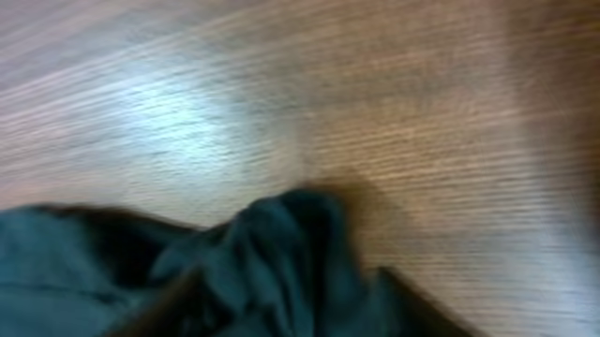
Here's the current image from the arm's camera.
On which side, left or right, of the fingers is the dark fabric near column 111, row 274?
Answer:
Going by the photo, left.
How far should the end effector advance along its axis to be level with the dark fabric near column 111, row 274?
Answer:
Roughly 4.5 cm ahead of the tips.
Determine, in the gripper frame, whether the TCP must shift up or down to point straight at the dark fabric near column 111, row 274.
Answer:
It's down in the gripper's frame.
